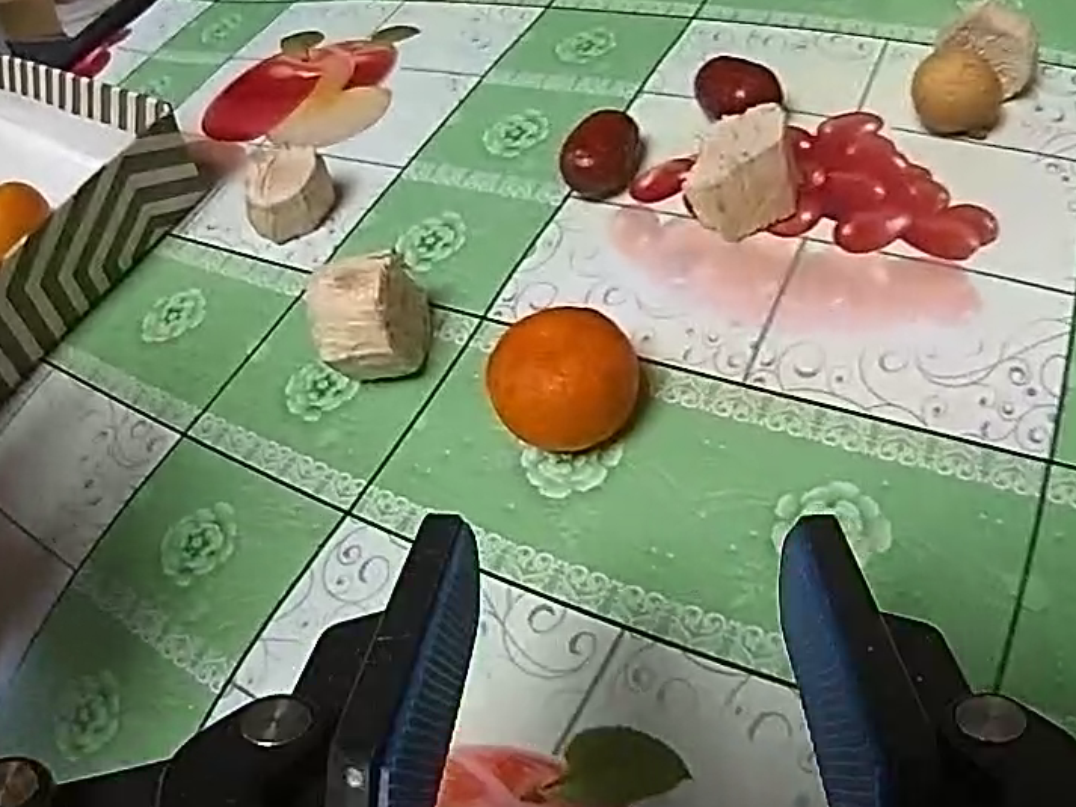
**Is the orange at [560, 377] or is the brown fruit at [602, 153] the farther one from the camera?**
the brown fruit

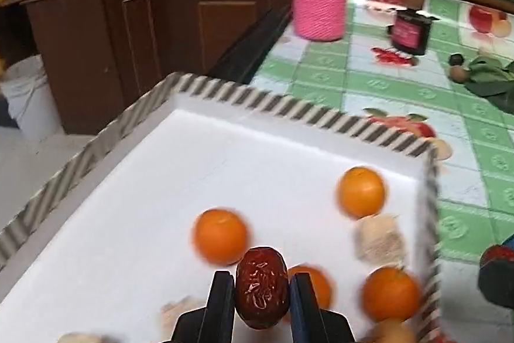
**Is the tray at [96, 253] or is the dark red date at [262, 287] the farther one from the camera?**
the tray

